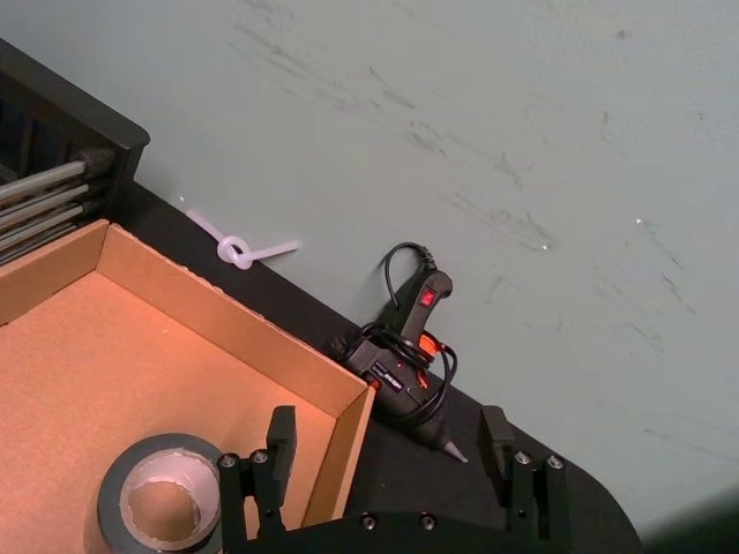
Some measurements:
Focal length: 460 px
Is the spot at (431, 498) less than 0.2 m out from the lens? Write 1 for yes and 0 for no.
0

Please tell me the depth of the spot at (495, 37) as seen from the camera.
Approximately 27.9 cm.

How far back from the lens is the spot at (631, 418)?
Close to 38.3 cm.

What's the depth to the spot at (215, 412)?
Close to 26.4 cm.

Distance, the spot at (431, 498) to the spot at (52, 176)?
I'd say 29.0 cm.

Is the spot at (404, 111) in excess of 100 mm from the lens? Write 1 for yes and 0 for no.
1

